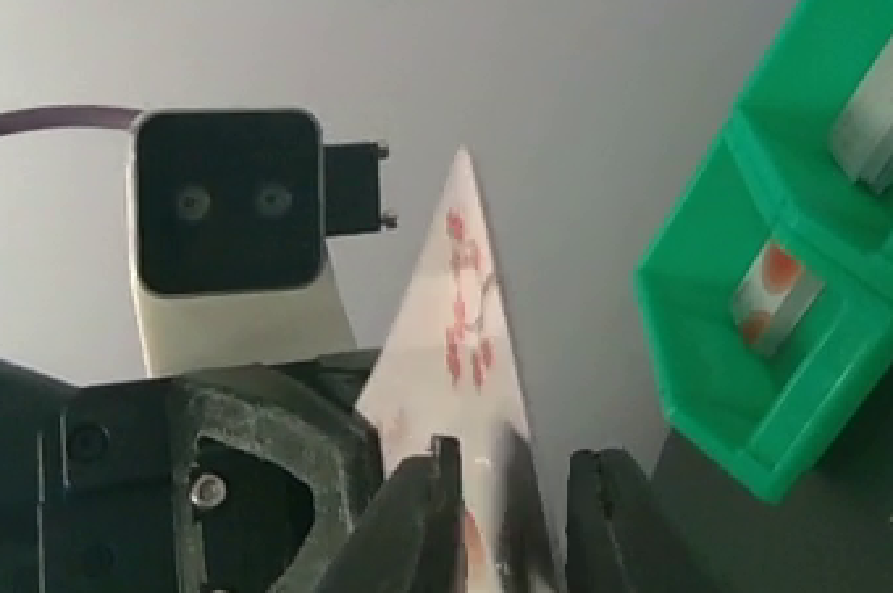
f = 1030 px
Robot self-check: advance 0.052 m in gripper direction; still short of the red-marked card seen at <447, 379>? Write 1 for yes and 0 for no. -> 0
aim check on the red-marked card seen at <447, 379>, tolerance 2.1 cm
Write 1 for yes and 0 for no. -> 1
